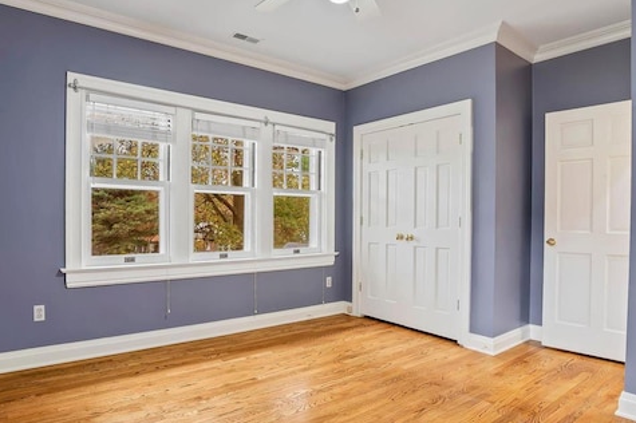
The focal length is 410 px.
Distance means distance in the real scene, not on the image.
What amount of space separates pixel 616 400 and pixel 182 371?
2.82 m

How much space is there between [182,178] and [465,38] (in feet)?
8.89

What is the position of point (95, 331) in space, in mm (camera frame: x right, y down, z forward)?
(-1741, 937, 3133)

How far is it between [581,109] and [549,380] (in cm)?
220

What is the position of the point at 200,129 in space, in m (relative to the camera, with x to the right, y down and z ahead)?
(-1.07, -0.74, 3.69)

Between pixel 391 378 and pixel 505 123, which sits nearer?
pixel 391 378

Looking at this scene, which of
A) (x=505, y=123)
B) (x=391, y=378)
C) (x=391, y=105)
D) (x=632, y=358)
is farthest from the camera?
(x=391, y=105)

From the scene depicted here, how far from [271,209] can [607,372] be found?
120 inches

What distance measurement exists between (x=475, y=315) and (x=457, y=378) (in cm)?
81

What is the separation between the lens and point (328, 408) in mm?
2404

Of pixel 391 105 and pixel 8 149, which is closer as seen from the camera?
pixel 8 149

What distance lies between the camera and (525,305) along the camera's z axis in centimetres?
385

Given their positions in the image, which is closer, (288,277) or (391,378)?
(391,378)

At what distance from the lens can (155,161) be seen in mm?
3491

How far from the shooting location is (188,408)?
2349mm

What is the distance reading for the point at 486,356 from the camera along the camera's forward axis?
11.1 feet

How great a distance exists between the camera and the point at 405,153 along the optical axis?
414cm

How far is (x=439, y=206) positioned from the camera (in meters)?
3.86

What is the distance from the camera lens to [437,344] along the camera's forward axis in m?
3.64

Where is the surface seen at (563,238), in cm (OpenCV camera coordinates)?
(209, 24, 363)

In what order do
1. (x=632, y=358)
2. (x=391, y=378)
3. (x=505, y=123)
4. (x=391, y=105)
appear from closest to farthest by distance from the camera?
(x=632, y=358) < (x=391, y=378) < (x=505, y=123) < (x=391, y=105)

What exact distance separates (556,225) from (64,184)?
4.03m

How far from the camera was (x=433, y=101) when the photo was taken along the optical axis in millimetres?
3915
